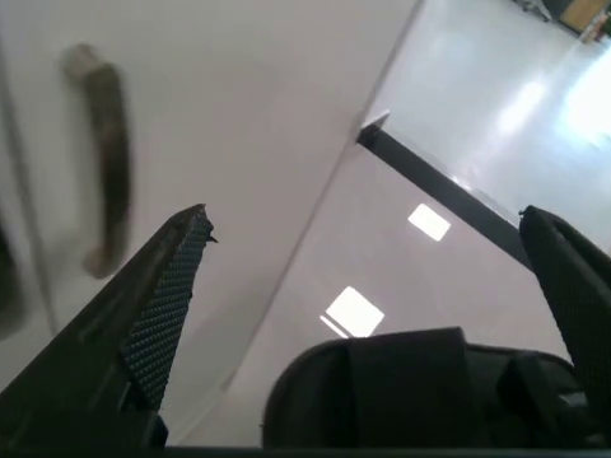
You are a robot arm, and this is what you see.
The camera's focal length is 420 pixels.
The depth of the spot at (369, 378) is 0.25 meters.
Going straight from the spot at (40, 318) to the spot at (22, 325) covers 0.01 meters.
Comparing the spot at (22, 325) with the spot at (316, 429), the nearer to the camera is the spot at (22, 325).
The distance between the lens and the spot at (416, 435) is 0.23 meters.
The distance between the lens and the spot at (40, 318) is 0.16 meters.
